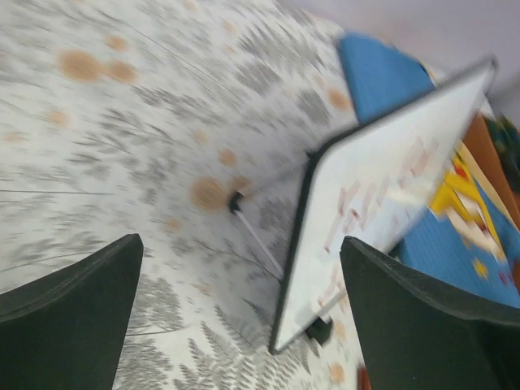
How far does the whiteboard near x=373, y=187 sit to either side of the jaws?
10 centimetres right
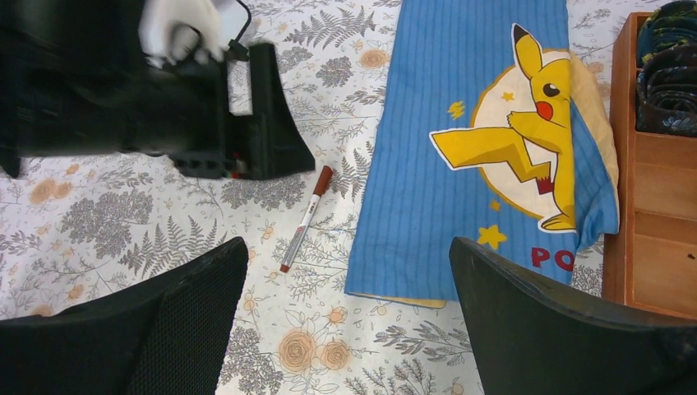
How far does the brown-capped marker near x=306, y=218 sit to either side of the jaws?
5 centimetres left
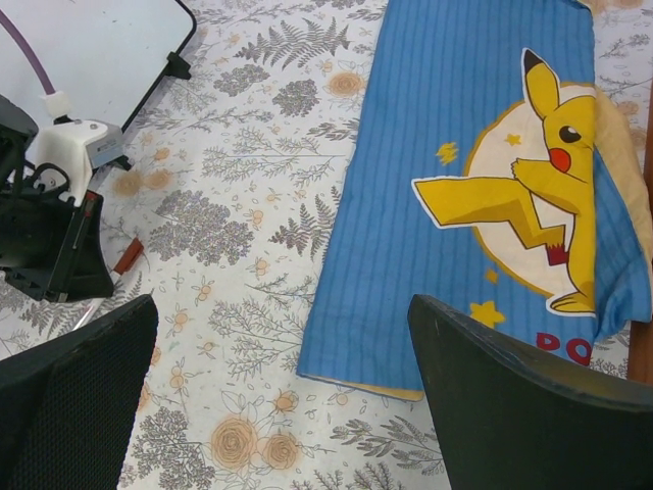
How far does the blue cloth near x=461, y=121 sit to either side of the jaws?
18 centimetres right
